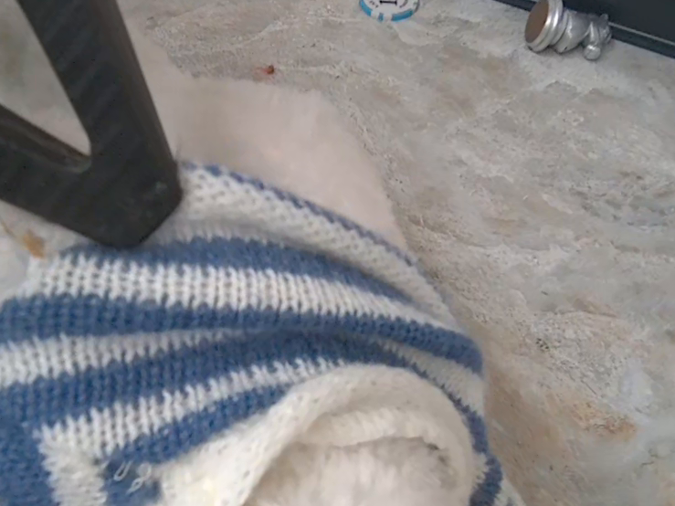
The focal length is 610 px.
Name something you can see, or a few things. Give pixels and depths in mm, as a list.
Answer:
- blue-and-white striped shirt (182,362): 100 mm

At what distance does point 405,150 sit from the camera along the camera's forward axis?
0.370 m

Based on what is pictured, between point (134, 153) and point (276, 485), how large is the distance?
0.184ft

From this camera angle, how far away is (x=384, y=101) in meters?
0.394

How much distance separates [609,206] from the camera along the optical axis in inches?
13.96

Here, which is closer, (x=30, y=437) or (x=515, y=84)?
(x=30, y=437)

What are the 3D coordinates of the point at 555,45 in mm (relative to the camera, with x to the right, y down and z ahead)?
(134, -118, 430)

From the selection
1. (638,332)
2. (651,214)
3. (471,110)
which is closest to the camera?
(638,332)

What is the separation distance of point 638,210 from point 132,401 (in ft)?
1.064

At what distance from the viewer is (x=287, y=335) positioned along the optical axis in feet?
0.363

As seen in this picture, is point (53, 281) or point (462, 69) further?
point (462, 69)

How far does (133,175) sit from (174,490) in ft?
0.157

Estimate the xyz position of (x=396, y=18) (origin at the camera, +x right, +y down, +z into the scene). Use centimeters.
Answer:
(3.6, -14.3, 44.7)

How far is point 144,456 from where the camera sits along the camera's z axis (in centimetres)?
9.4

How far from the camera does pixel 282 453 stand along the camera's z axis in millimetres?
105

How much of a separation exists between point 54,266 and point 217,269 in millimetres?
26

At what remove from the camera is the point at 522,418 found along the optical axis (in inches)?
10.71

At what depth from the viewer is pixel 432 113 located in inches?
15.39
